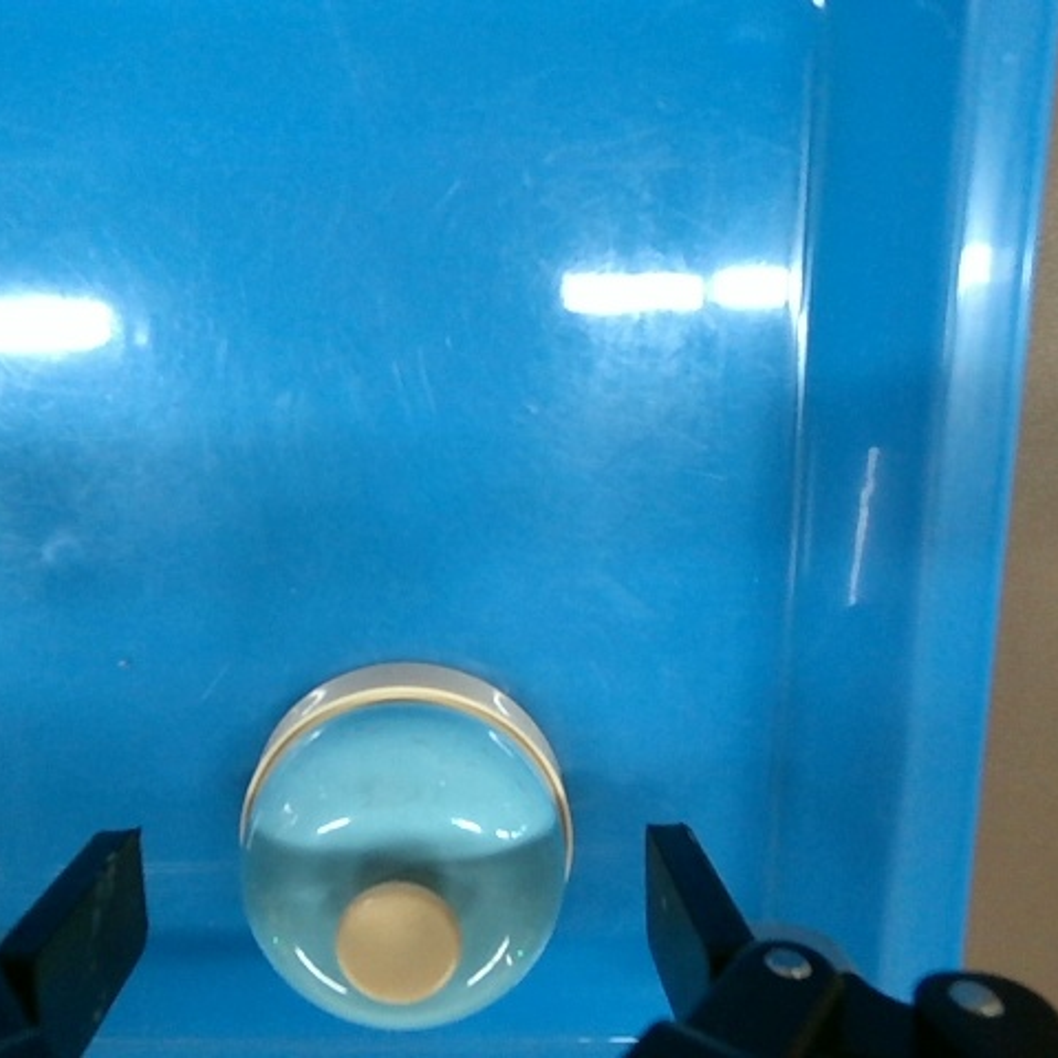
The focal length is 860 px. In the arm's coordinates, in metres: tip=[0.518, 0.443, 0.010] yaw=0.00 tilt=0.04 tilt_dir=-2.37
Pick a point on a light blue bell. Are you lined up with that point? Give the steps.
Light blue bell: pixel (406, 838)
Where the gripper would land: (394, 842)
Offset right in the image: about 0.004 m
Offset up in the image: about 0.012 m
Image right, in the arm's axes = (cos(yaw), sin(yaw)) = (cos(0.00), sin(0.00)) = (1.000, 0.000)
Image up, in the arm's axes = (-sin(yaw), cos(yaw)) = (0.000, 1.000)
Move = offset right * image right + offset up * image up = 0.004 * (1.000, 0.000) + 0.012 * (0.000, 1.000) = (0.004, 0.012) m
New position = tip + move = (0.518, 0.443) + (0.004, 0.012) = (0.522, 0.455) m
Length of the move = sqrt(0.004^2 + 0.012^2) = 0.013 m
Lined up (within 0.02 m)? 0.013 < 0.02, so yes
